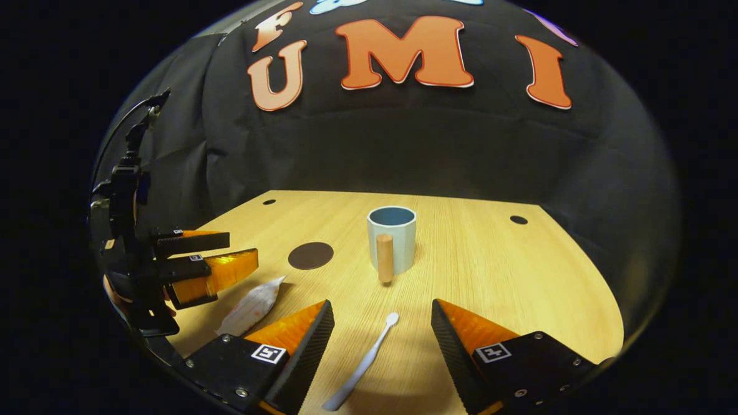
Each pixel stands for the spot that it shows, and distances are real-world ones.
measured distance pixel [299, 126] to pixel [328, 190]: 309 millimeters
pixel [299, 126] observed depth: 655 millimeters
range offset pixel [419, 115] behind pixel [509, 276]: 261 millimeters
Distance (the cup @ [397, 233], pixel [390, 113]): 453 millimeters
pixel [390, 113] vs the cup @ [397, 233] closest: the cup @ [397, 233]
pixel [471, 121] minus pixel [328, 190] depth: -318 millimeters
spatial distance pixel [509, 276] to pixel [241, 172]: 1055 millimeters
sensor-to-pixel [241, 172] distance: 802 millimeters
